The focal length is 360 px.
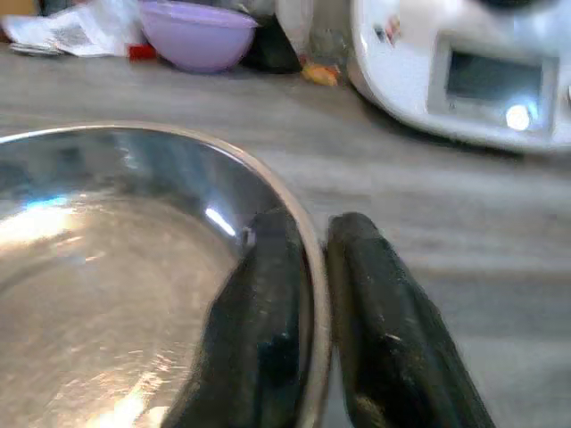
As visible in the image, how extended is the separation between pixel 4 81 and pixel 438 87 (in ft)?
1.31

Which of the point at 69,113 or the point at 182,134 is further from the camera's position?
the point at 69,113

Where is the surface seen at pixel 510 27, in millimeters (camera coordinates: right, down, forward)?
(221, -180, 354)

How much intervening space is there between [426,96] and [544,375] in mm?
275

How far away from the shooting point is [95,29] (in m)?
0.45

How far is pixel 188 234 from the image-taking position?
157 mm

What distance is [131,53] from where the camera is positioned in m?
0.45

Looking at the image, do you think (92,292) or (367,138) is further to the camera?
(367,138)

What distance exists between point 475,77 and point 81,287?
369mm

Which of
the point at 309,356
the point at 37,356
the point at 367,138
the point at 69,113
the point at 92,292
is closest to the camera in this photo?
the point at 309,356

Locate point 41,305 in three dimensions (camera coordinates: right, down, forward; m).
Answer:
(-0.090, 0.035, 0.132)

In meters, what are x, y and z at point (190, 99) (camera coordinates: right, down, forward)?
(-0.096, -0.111, 0.363)

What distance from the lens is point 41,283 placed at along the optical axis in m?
0.14

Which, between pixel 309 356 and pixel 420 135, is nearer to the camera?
pixel 309 356

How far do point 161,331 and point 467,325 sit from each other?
125 mm

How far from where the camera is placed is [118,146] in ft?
0.52

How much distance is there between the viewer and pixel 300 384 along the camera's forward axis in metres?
0.07

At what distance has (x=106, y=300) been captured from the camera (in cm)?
13.6

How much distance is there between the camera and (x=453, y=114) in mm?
345

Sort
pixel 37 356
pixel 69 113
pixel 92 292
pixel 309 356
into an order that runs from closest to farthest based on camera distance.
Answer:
1. pixel 309 356
2. pixel 37 356
3. pixel 92 292
4. pixel 69 113

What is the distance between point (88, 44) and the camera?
0.44 meters

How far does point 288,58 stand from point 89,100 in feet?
0.93
